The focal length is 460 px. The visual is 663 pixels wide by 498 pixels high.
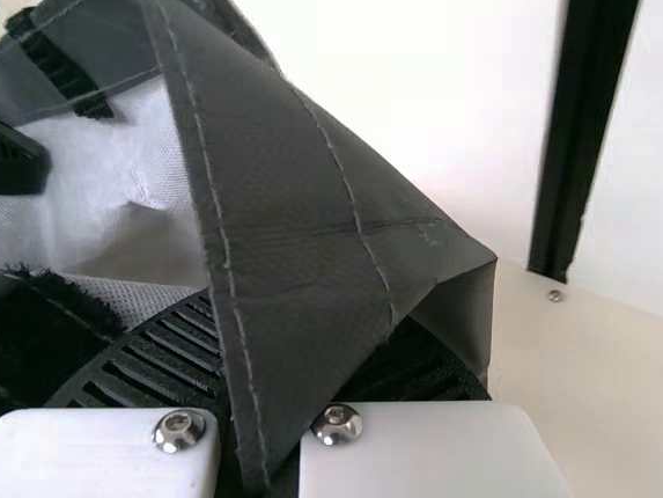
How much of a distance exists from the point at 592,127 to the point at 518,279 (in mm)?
181

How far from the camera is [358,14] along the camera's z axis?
392 millimetres

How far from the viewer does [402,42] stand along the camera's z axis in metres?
0.384

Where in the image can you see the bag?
(282, 198)

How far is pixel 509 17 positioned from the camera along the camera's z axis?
1.044ft

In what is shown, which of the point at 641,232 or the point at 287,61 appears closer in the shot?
the point at 641,232

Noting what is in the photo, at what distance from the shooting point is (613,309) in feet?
1.395

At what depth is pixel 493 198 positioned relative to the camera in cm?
44.1

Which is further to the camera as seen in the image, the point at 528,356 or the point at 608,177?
the point at 528,356

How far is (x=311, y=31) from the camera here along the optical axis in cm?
43.9

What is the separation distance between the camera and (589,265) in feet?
1.390

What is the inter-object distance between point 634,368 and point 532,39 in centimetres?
28.0

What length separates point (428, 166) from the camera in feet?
1.529

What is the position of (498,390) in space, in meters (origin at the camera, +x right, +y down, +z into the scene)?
(0.145, 0.124, 0.398)

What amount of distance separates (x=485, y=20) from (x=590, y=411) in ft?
1.035

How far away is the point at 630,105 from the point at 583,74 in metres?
0.037

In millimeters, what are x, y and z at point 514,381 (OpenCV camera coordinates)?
(160, 116, 400)

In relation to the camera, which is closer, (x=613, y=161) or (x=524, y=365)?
(x=613, y=161)
